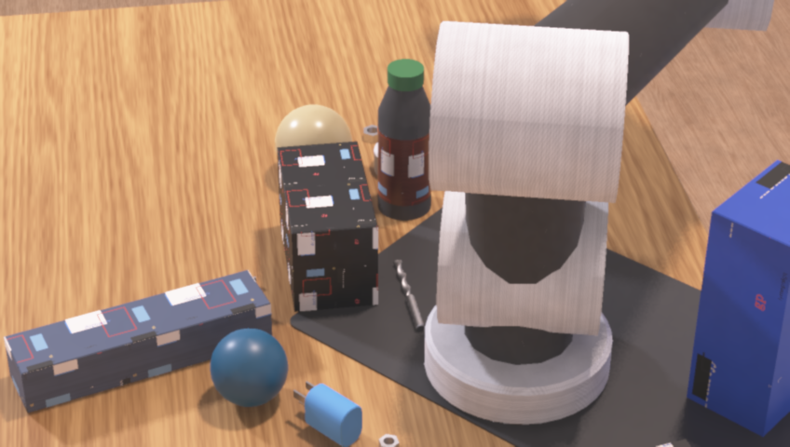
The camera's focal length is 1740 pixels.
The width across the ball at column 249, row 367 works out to 0.06 metres.
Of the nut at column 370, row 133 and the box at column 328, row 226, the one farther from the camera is the nut.
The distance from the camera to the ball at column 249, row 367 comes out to 1.23 metres.
